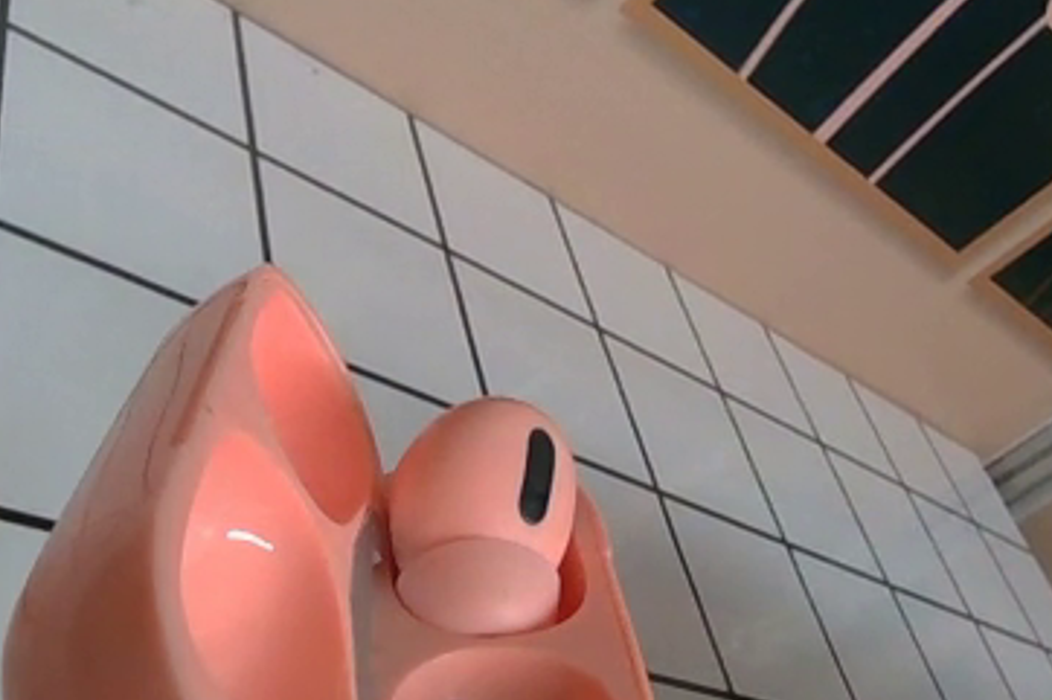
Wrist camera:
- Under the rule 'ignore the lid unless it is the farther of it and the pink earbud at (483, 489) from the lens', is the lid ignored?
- yes
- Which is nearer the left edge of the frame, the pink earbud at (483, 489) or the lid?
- the lid
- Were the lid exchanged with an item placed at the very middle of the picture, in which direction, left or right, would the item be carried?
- left
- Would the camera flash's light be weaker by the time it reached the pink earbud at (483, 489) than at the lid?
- yes
